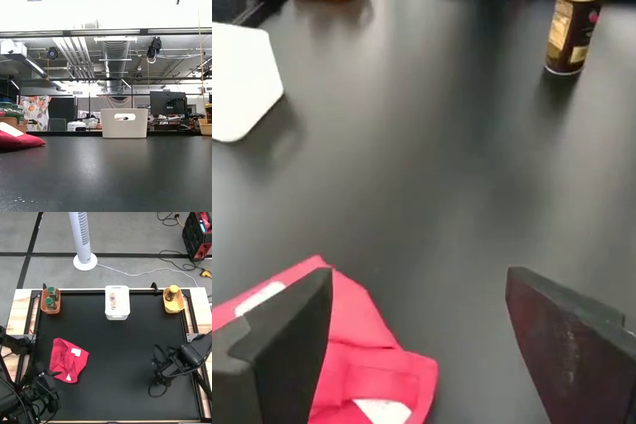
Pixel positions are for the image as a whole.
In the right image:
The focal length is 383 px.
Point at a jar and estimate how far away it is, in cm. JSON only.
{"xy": [571, 34], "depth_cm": 43.9}
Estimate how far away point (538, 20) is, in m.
0.556
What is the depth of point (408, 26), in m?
0.602
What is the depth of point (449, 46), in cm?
55.6
